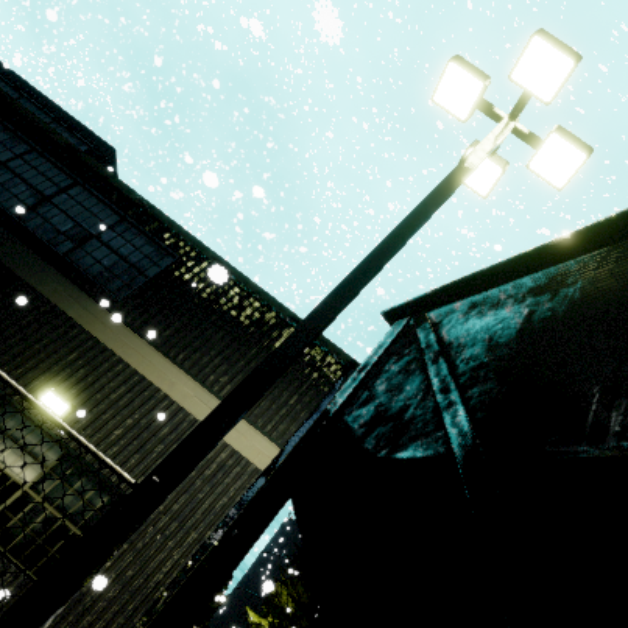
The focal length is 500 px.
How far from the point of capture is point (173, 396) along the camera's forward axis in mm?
8719

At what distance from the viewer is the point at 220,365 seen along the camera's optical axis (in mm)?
9194

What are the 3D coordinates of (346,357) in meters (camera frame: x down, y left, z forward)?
(0.85, -0.68, 9.63)

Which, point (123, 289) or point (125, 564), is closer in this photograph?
point (125, 564)

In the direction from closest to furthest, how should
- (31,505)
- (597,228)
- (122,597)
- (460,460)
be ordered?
(460,460) → (597,228) → (122,597) → (31,505)

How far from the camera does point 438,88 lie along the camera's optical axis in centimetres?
744

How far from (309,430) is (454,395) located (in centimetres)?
91

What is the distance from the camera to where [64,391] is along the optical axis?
8432 millimetres

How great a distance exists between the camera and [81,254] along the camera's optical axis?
10014mm

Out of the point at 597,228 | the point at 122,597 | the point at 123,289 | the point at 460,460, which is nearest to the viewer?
the point at 460,460

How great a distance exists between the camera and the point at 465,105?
7.33m

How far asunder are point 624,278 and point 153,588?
300 inches

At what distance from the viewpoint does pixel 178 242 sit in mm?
10453

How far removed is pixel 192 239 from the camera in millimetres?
10380

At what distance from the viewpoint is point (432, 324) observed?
7.98 ft

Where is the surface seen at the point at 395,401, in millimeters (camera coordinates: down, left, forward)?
(356, -340, 2002)

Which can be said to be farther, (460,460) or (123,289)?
(123,289)

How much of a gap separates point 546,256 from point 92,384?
319 inches

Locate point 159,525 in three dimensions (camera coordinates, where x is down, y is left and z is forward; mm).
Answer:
(3146, 2232, 7621)

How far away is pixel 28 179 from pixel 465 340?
1099 centimetres

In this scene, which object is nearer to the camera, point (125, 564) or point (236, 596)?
point (125, 564)

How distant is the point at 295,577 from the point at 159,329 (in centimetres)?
1688

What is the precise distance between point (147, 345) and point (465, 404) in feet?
27.1
